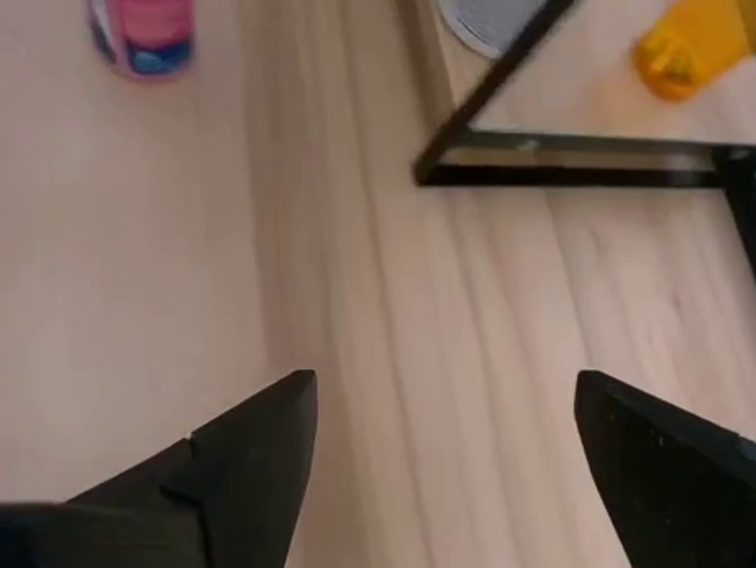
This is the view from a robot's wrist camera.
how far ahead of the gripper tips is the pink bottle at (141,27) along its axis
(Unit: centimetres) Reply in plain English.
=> The along-axis distance from the fingertips to the pink bottle at (141,27) works out to 11.5 centimetres.
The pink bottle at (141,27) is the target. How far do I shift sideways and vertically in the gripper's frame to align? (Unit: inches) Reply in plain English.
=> The in-plane displacement from the gripper axis to the pink bottle at (141,27) amounts to 4.1 inches left and 3.2 inches up.
